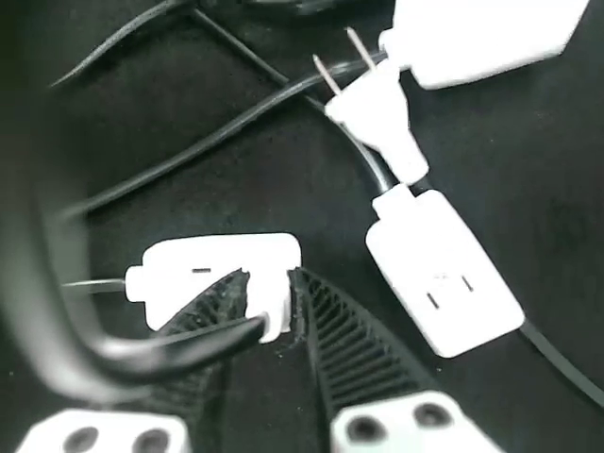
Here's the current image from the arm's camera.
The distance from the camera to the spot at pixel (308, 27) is 14.4 cm.
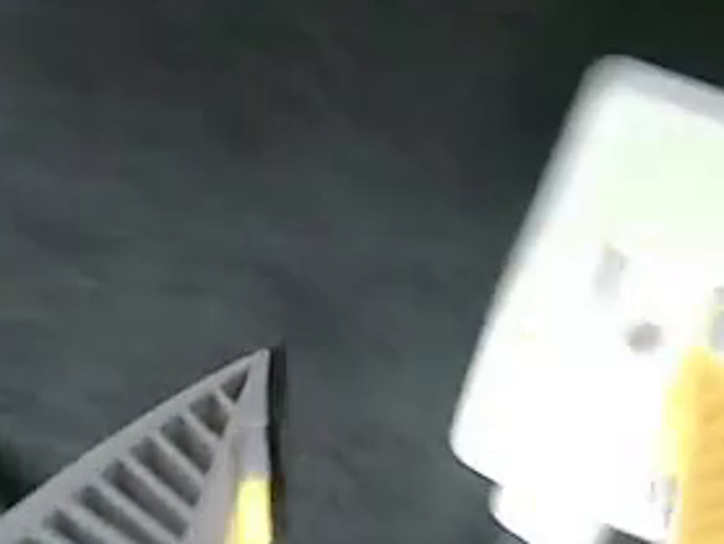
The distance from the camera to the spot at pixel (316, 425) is 16.2 cm.
